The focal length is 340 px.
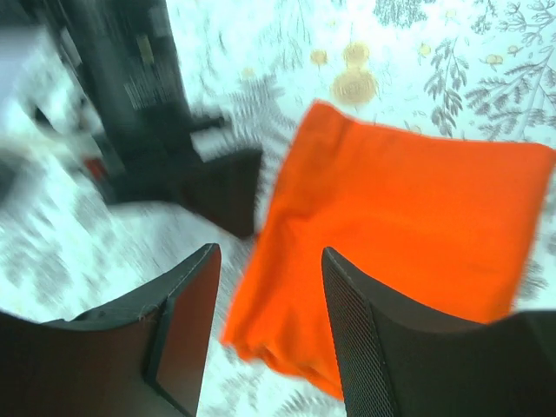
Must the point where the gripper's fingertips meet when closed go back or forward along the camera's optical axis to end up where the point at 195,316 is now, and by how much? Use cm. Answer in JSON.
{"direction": "back", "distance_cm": 4.2}

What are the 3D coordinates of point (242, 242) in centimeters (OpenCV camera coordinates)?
(-2.8, 3.0, 33.2)

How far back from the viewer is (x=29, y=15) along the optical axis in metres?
0.181

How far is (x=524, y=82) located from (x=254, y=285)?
0.302 m

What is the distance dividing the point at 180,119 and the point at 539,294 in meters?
0.293

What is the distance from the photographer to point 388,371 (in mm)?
63

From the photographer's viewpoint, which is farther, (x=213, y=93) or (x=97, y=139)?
(x=213, y=93)

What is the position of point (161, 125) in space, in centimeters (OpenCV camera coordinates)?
(-6.3, -4.9, 19.5)

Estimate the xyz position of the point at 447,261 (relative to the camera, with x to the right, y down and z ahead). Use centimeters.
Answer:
(12.8, 3.6, 24.6)

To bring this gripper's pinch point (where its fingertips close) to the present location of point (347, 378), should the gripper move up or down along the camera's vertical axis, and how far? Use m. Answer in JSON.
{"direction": "down", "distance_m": 0.029}

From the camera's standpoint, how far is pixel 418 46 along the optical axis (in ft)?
1.115

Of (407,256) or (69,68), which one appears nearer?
(69,68)

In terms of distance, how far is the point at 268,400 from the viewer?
0.947 feet

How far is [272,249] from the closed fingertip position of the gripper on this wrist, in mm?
144

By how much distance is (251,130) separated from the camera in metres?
0.362

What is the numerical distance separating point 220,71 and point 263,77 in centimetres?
5.5

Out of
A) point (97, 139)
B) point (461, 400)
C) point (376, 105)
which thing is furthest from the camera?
point (376, 105)

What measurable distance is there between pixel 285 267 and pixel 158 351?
0.224 metres

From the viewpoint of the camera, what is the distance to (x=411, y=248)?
26.4 cm

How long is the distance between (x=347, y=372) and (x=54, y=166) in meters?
0.449

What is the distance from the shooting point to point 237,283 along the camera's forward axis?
32.2 cm

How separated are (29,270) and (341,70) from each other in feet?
1.363

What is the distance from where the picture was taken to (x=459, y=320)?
0.071m

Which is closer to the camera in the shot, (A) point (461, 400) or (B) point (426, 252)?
(A) point (461, 400)

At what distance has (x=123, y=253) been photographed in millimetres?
362

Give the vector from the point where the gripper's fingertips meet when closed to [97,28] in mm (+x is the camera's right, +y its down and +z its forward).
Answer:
(-87, -111, 21)

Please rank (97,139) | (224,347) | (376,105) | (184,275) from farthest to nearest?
1. (376,105)
2. (224,347)
3. (97,139)
4. (184,275)
